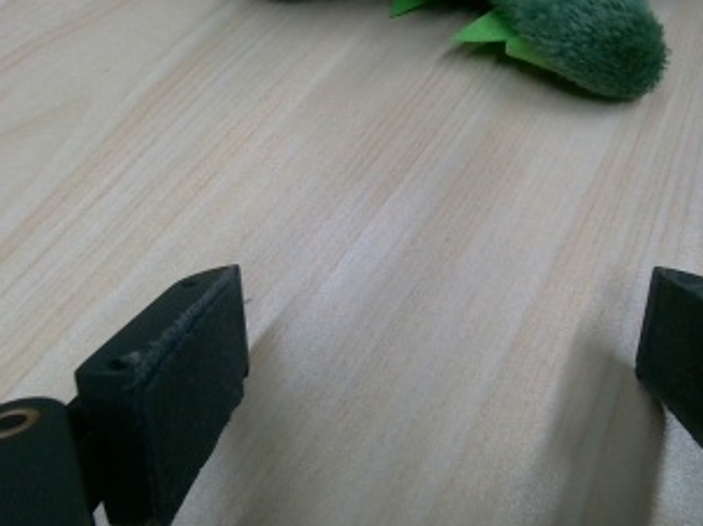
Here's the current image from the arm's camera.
* **the point at (411, 520) observed depth:** 9.0 cm
* **the point at (163, 432) distance to camera:** 6.4 cm
* **proximity winner the point at (372, 89) vs the point at (142, 406):** The point at (142, 406)
* **the point at (683, 399) camera depth:** 7.2 cm
